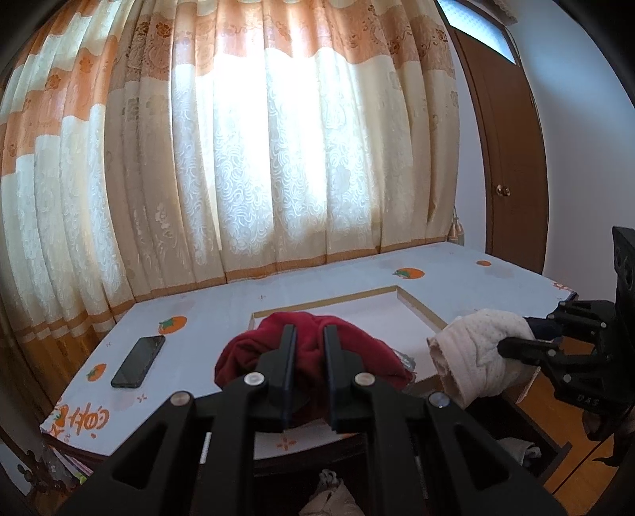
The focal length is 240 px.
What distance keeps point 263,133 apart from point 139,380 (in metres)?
0.63

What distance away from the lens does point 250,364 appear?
108mm

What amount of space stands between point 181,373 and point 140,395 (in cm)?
8.6

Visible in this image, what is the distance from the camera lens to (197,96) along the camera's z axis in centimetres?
49.1

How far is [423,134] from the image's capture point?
0.65 metres

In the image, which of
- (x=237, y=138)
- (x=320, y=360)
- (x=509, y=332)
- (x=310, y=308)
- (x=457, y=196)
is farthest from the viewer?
(x=457, y=196)

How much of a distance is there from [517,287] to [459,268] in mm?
187

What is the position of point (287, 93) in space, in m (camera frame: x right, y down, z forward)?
(-0.064, -0.495, 0.537)

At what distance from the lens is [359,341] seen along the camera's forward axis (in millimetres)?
123

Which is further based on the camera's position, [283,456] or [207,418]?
[283,456]

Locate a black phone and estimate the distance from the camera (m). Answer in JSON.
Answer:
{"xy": [138, 361], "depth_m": 0.349}

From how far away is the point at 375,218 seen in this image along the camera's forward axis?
0.75 metres

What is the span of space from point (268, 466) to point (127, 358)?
0.36 m

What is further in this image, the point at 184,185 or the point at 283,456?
the point at 184,185

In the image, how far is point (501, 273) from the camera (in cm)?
49.7

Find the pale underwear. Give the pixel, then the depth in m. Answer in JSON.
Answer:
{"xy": [475, 353], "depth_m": 0.136}

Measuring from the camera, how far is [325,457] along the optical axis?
7.81 inches

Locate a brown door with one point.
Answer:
(512, 159)

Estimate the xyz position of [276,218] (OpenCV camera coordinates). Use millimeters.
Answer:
(-95, -150, 666)

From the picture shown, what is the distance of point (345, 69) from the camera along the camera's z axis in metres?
0.56
